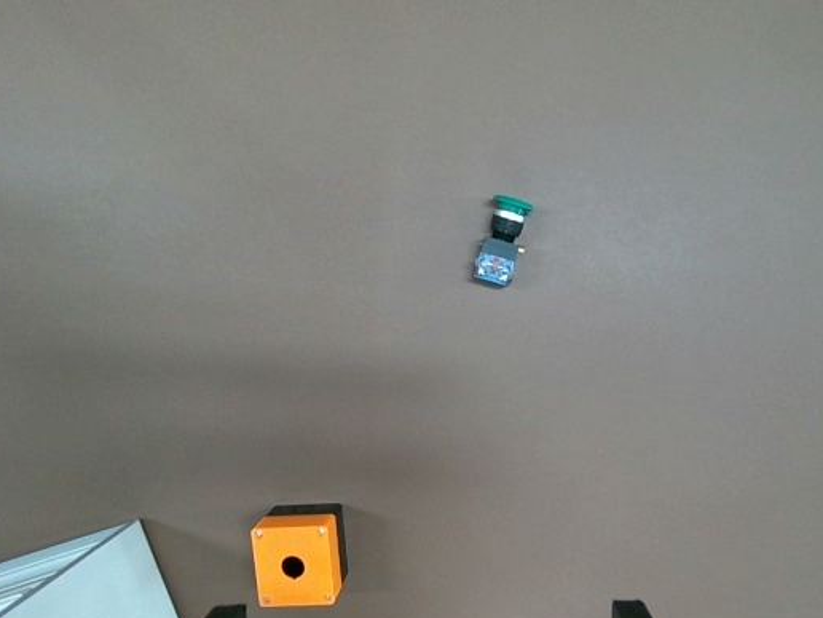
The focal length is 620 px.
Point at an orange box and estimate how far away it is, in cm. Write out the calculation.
Pixel: (299, 543)
Edge pixels: (296, 507), (303, 605)
Size in pixels = √((303 − 296)² + (605 − 507)²) = 98 px
Physical size ≈ 9.4 cm
Distance = focal length × physical size ÷ size in pixels = 620 × 9.4 ÷ 98 = 59.5 cm
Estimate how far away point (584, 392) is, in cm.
60.4
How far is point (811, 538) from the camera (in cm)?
62.4
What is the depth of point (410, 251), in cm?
58.6
